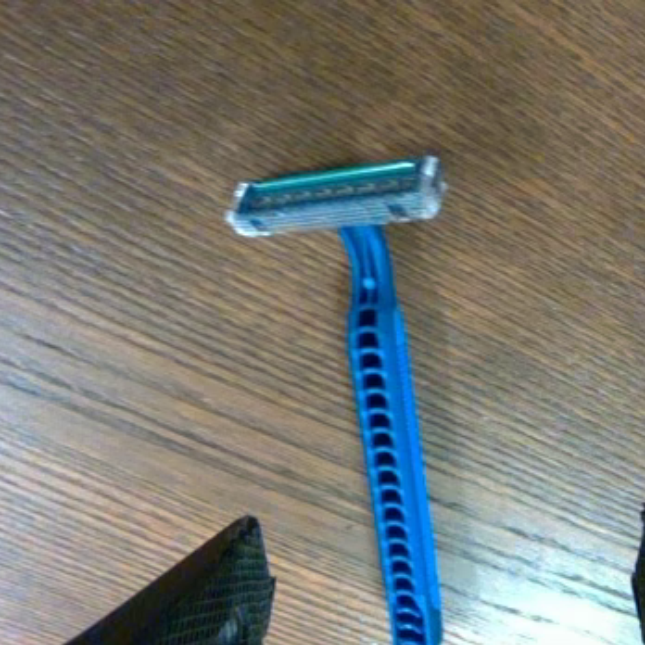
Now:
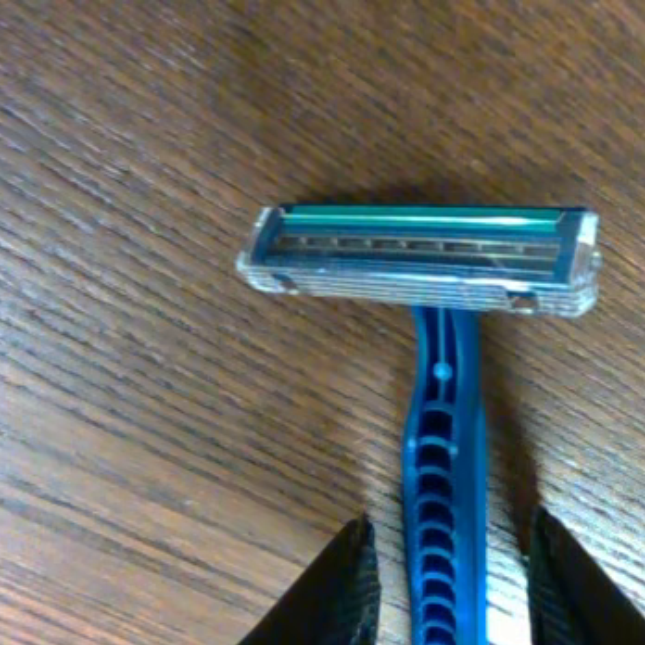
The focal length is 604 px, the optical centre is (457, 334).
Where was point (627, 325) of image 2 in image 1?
[496, 247]
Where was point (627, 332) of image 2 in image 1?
[496, 252]
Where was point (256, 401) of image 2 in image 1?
[248, 320]
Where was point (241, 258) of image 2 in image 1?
[230, 215]
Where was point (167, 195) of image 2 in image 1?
[180, 184]
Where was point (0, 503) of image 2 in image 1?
[76, 409]
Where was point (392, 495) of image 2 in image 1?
[347, 384]
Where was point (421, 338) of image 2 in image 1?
[353, 261]
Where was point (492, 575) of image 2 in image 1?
[427, 442]
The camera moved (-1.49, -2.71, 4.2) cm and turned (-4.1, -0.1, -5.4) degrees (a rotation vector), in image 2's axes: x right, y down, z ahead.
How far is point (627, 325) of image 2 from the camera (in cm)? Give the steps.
Same point in image 1: (496, 247)
Lens distortion: small
Corrected for the turn = (496, 247) rotated by (4.1, 0.1, 5.4) degrees = (508, 207)
Disparity in x = 508 - 627 = -119 px
Pixels from centre = 508 - 457 = 51 px
Depth = (focal length × move right - pixels from centre × move ahead) / disparity = (604 × (-1.49) - 51 × 4.2) / (-119) = (-899.96 - 214.2) / (-119) = -1114.16 / (-119) = 9.4 cm
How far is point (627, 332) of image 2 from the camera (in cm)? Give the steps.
Same point in image 1: (496, 252)
Lens distortion: small
Corrected for the turn = (496, 252) rotated by (4.1, 0.1, 5.4) degrees = (507, 212)
Disparity in x = 507 - 627 = -120 px
Pixels from centre = 507 - 457 = 50 px
Depth = (focal length × move right - pixels from centre × move ahead) / disparity = (604 × (-1.49) - 50 × 4.2) / (-120) = (-899.96 - 210) / (-120) = -1109.96 / (-120) = 9.2 cm
